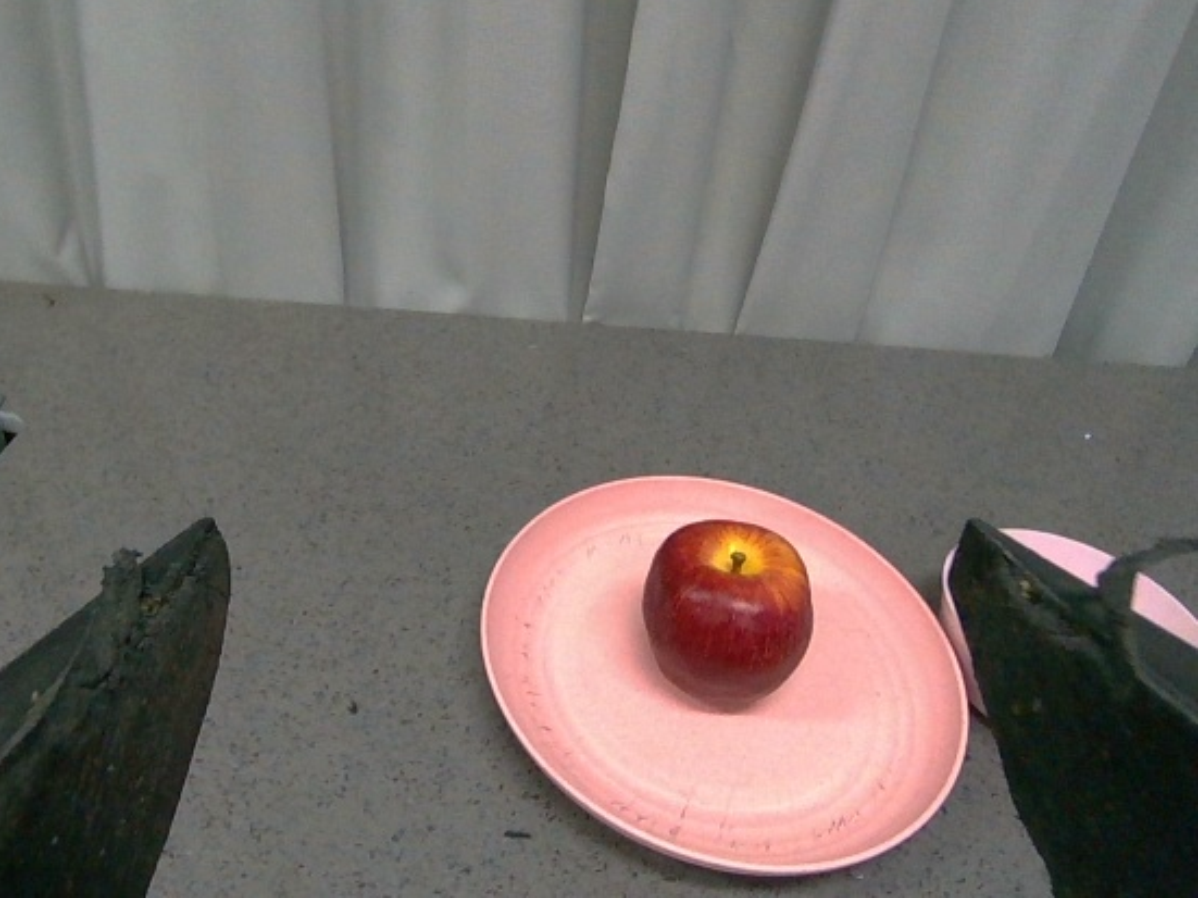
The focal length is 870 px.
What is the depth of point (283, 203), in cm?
69.3
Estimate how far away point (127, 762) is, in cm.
7.6
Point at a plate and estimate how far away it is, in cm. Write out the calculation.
Location: (822, 777)
Endpoints: (489, 581), (957, 769)
Size in pixels = √((957 - 489)² + (769 - 581)²) = 504 px
Physical size ≈ 22.3 cm
Distance = focal length · physical size / size in pixels = 870 · 22.3 / 504 = 38.5 cm
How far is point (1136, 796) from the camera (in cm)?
7.3
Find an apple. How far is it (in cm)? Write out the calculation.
Location: (727, 592)
Endpoints: (644, 615), (812, 615)
Size in pixels = 812 - 644 = 168 px
Physical size ≈ 7.3 cm
Distance = focal length · physical size / size in pixels = 870 · 7.3 / 168 = 37.8 cm
